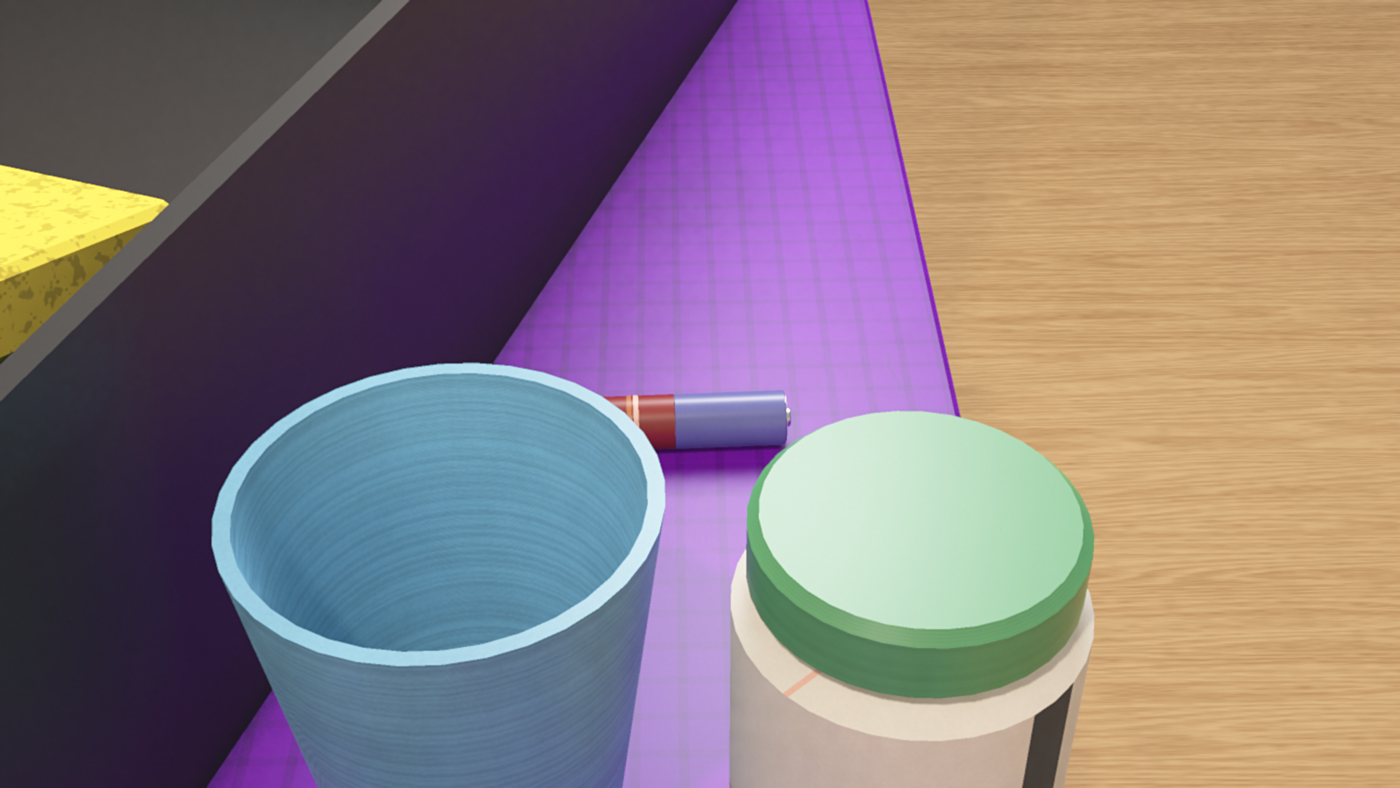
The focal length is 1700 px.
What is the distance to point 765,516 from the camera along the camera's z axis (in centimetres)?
27.2

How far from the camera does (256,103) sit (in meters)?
0.588

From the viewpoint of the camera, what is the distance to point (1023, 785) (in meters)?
0.276

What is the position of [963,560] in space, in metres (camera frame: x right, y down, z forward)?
(0.041, 0.026, 0.264)

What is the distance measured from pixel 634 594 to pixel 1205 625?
4.485 ft

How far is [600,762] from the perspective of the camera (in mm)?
310

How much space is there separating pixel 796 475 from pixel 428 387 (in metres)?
0.083

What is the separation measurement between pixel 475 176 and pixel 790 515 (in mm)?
197

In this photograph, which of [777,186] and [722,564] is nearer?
[722,564]

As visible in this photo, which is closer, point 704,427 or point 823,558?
point 823,558

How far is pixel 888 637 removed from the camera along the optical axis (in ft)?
0.830

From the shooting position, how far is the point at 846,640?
256 millimetres

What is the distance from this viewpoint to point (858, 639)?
0.836 feet

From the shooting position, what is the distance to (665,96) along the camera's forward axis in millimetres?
588

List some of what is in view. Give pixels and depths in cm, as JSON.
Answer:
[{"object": "jar", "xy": [909, 611], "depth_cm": 25.5}]

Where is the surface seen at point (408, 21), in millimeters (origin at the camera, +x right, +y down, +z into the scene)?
(-66, -84, 385)

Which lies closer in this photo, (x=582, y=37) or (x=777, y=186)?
(x=582, y=37)

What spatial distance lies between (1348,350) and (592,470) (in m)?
1.728
